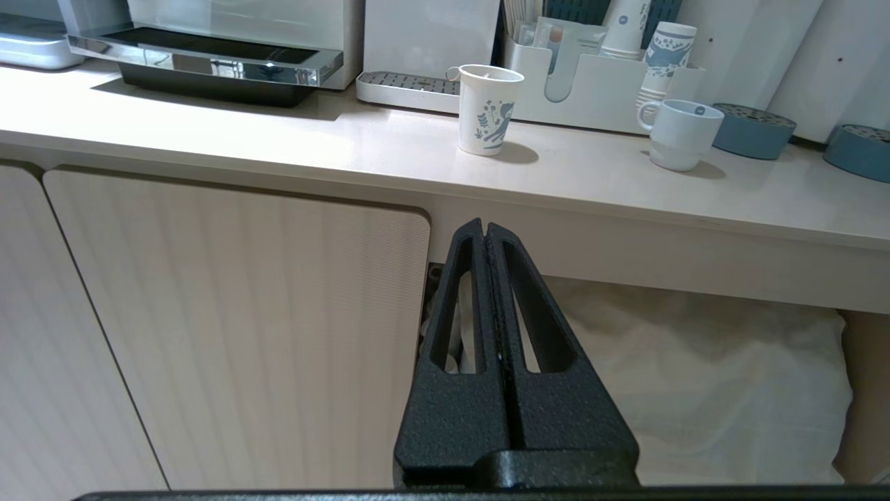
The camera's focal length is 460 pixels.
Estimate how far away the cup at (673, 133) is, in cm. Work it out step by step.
Physical size ≈ 9.2 cm
Opposite edges: (639, 123), (711, 144)
Apparent size = √((711 - 639)² + (144 - 123)²) = 75 px
Depth = focal length · physical size / apparent size = 460 · 9.2 / 75 = 56.4 cm
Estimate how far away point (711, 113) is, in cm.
57.6
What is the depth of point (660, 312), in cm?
77.6
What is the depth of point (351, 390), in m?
0.636
